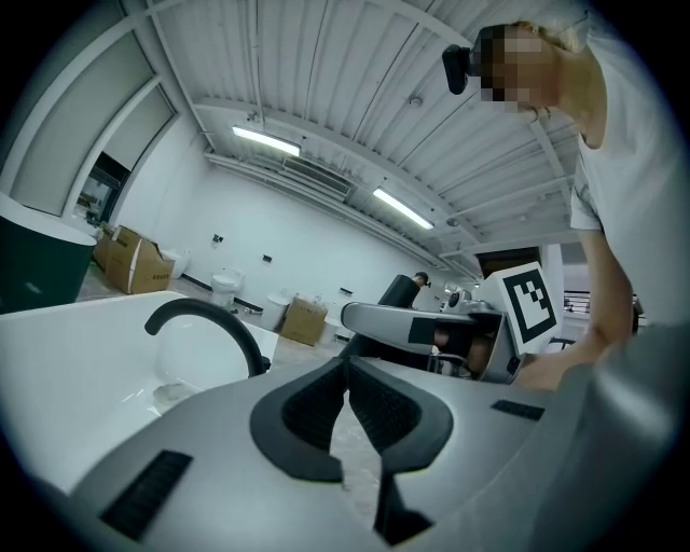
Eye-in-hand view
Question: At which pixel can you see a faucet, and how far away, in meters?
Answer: x=219, y=311, 0.19 m

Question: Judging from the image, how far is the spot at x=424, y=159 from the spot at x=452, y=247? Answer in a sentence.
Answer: It comes to 2.28 m.

